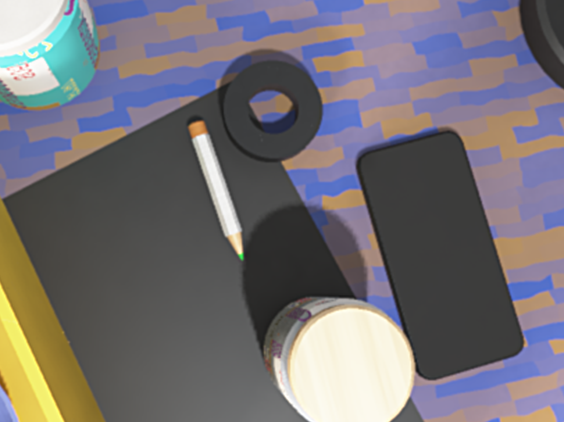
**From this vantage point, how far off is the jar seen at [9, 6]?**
0.411 meters

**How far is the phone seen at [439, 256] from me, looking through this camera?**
0.553 meters

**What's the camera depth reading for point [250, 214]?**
0.551 meters

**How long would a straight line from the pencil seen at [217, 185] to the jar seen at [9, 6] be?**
0.179 meters

